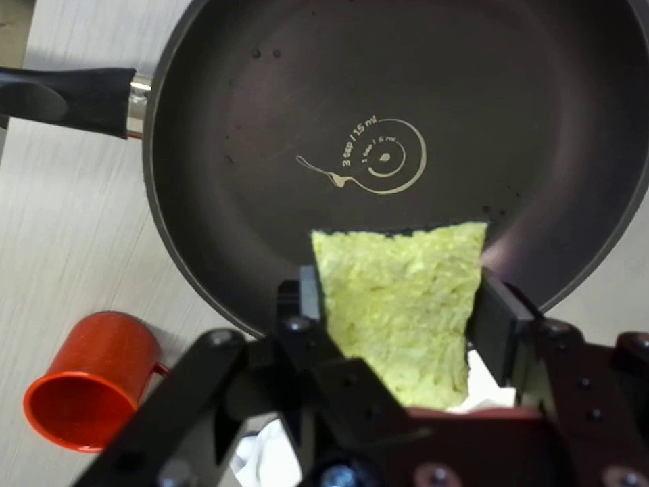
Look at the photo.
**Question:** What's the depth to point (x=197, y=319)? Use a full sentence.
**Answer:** The camera sees point (x=197, y=319) at a depth of 43.8 cm.

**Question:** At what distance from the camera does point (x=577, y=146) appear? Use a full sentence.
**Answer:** Looking through the camera, point (x=577, y=146) is about 36.6 cm away.

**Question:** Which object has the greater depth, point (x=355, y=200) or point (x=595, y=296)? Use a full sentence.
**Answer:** Checking point (x=355, y=200) against point (x=595, y=296), the farther from the camera turns out to be point (x=595, y=296).

